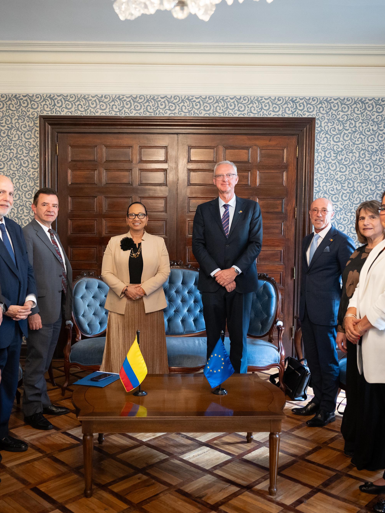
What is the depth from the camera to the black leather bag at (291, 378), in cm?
333.0
